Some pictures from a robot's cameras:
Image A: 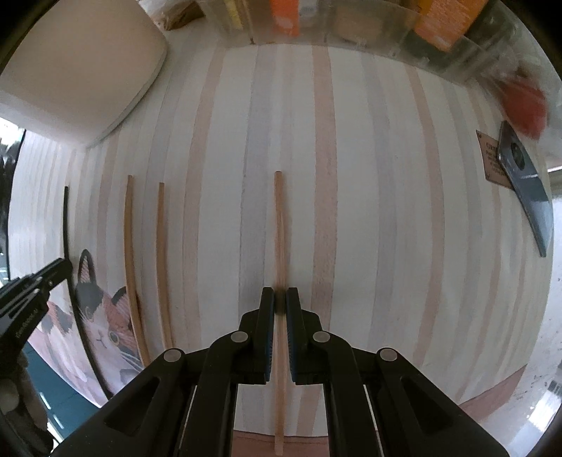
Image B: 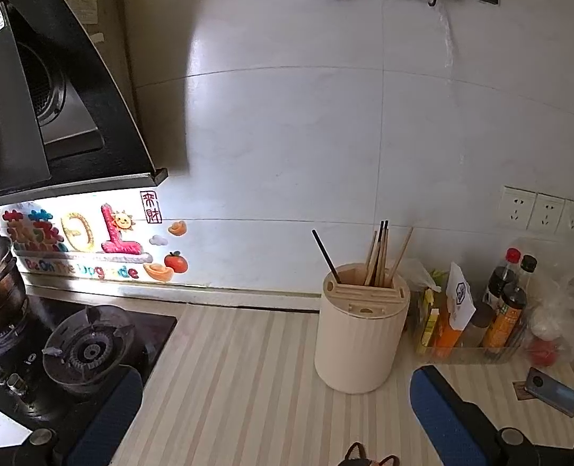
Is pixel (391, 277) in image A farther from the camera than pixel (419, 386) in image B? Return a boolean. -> true
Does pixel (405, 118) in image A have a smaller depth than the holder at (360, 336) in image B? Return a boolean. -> true
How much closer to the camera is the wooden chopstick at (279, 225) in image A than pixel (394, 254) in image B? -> 48 cm
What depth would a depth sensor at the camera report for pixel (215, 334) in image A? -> 15 cm
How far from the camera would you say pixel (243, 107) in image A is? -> 14 cm
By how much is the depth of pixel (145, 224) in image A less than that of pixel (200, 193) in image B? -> 46 cm
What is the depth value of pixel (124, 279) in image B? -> 75 cm
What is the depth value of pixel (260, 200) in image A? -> 14 cm
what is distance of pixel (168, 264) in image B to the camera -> 70 cm
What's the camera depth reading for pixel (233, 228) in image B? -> 64 cm
